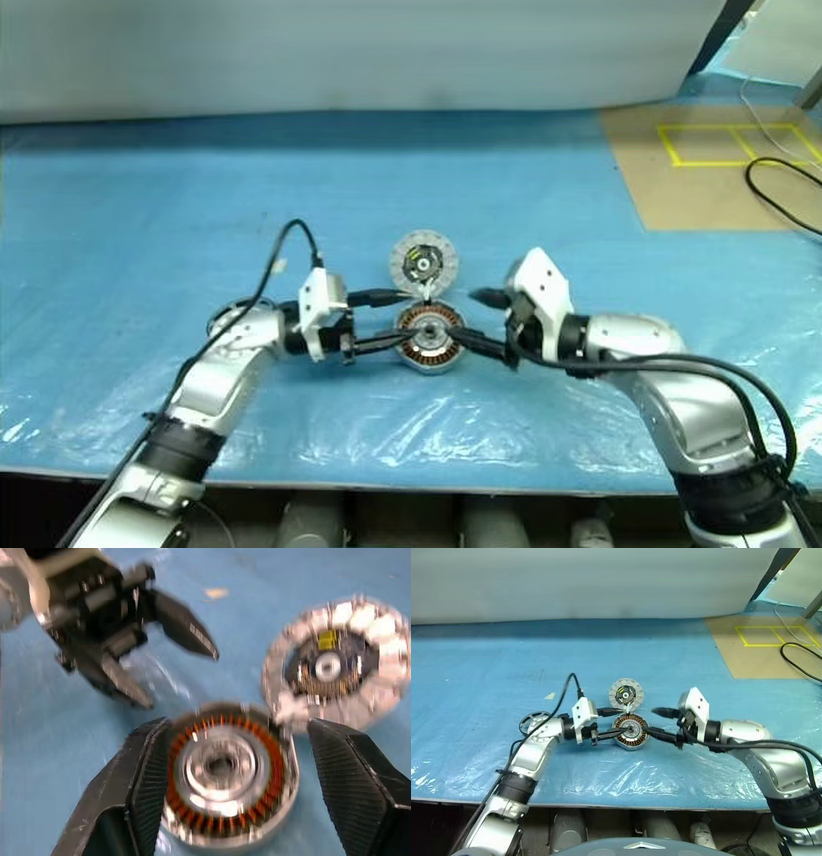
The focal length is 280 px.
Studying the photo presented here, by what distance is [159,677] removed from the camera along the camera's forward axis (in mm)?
285

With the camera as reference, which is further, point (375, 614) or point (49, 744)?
point (49, 744)

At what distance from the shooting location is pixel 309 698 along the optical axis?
6.70 inches

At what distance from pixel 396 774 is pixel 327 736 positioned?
0.080 feet

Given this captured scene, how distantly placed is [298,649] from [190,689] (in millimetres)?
113

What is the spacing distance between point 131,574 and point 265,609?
19.8 cm

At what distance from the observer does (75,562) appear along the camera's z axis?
0.537 ft

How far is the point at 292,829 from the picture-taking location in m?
0.17

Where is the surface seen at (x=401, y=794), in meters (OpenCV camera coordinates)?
(0.045, 0.021, 0.061)

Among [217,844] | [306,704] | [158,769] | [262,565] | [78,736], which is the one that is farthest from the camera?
[262,565]

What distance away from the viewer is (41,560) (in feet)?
0.49

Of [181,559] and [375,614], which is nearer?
[375,614]

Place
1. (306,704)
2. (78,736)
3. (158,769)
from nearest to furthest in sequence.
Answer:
(158,769), (306,704), (78,736)

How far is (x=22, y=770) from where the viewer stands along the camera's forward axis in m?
0.24

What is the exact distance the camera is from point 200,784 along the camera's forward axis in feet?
0.53

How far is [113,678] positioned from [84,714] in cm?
14.6

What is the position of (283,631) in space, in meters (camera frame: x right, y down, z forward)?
(0.057, -0.051, 0.199)

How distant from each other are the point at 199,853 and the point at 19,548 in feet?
0.66

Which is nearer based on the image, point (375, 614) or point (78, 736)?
point (375, 614)

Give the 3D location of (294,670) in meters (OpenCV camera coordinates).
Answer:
(0.060, -0.021, 0.185)

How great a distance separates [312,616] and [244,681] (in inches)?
3.52

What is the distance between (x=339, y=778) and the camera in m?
0.08

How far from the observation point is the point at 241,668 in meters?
0.27
